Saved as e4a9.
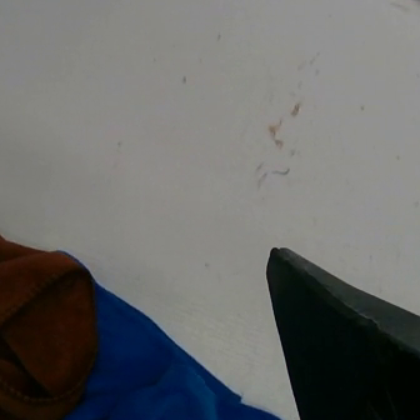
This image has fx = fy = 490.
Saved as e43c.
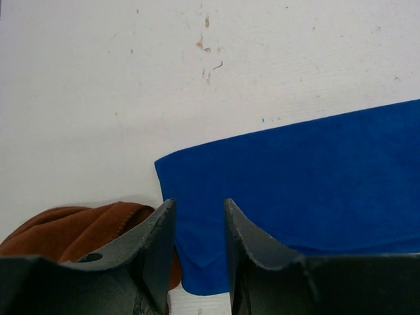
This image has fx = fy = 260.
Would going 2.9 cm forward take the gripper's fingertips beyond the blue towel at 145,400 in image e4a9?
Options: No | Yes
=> Yes
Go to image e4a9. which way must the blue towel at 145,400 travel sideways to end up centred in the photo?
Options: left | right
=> right
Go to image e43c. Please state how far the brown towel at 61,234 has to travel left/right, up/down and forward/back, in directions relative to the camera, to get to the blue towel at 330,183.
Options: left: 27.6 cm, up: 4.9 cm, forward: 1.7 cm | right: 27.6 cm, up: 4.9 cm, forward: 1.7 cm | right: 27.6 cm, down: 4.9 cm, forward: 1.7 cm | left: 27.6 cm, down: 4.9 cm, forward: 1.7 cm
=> right: 27.6 cm, up: 4.9 cm, forward: 1.7 cm
